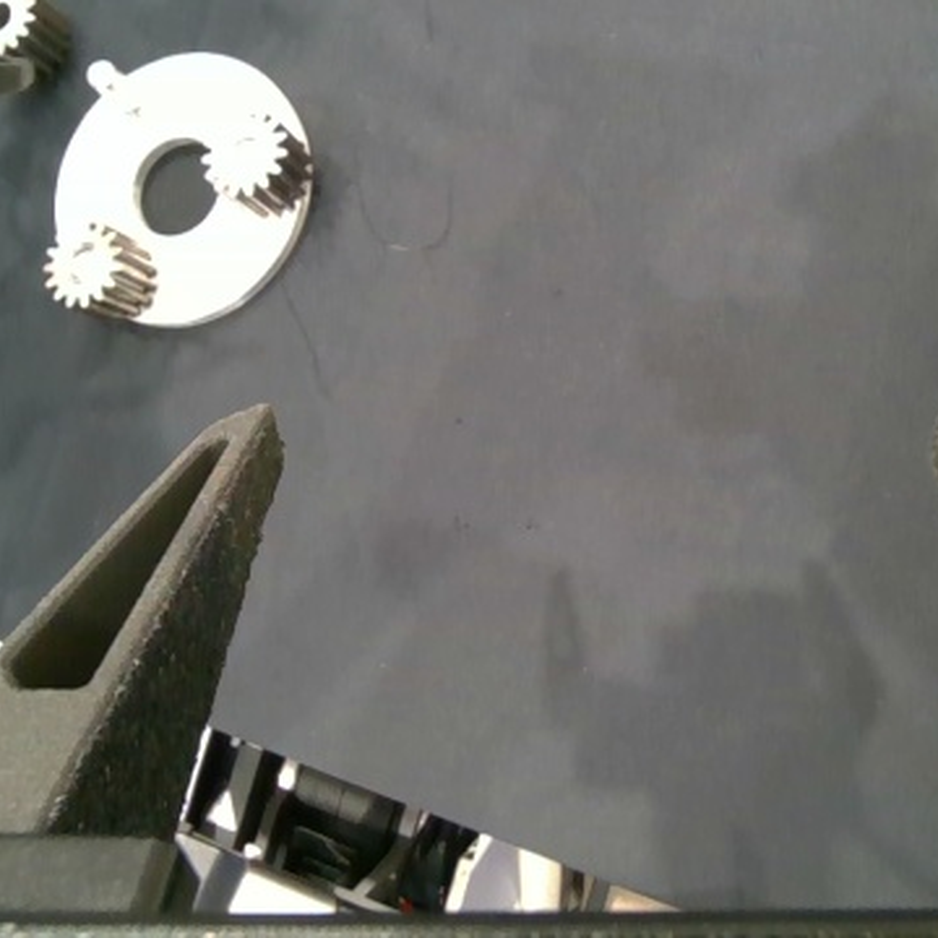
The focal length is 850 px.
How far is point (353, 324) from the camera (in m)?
0.395
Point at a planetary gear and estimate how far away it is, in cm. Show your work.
Position in the image: (102, 274)
Edges: (50, 257), (156, 283)
Apparent span = √((156 - 50)² + (283 - 257)²) = 109 px
Real span ≈ 5.3 cm
Distance = focal length × real span / apparent span = 850 × 5.3 / 109 = 41.3 cm
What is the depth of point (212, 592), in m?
0.099
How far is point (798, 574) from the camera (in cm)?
34.2
